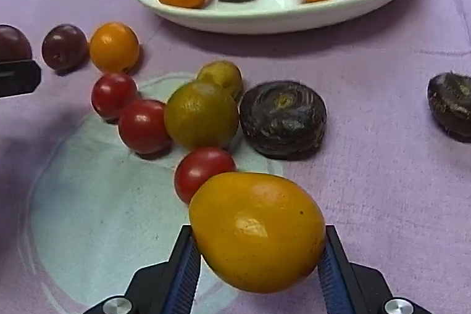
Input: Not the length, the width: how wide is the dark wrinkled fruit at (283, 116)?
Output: 4.3 cm
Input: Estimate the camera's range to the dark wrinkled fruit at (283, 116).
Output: 18.4 cm
